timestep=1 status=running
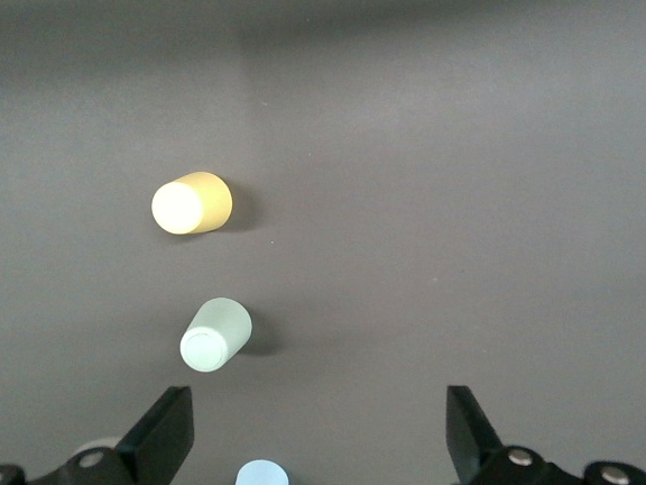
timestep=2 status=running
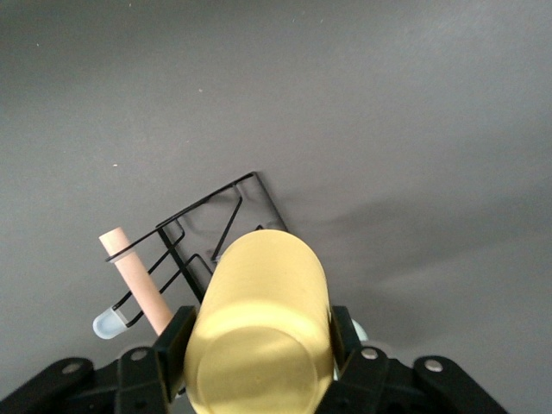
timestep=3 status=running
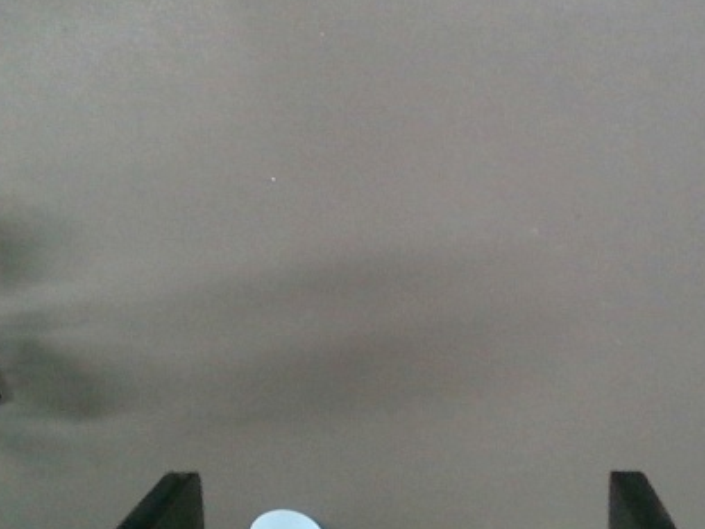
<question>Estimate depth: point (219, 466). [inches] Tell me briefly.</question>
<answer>It's roughly 26.5 inches from the lens.</answer>
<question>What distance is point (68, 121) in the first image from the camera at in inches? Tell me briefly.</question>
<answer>It's roughly 21.6 inches from the lens.</answer>
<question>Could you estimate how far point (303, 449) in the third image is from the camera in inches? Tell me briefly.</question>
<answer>About 25.7 inches from the camera.</answer>
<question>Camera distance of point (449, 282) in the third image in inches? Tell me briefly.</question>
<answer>22.9 inches or so.</answer>
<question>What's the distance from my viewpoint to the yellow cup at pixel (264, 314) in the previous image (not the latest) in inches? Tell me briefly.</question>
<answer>Its depth is about 4.9 inches.</answer>
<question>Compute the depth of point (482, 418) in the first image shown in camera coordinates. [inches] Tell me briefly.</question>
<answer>Point (482, 418) in the first image shown sits about 4.8 inches away.</answer>
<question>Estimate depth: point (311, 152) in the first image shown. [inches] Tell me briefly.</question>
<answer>About 21.4 inches.</answer>
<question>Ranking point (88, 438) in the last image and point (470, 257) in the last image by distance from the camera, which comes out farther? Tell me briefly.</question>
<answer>Point (88, 438) in the last image is further away.</answer>
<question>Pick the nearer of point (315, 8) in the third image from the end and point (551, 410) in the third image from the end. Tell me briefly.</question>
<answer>I'd say point (315, 8) in the third image from the end.</answer>
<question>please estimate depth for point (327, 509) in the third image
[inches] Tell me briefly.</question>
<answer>Around 26.4 inches.</answer>
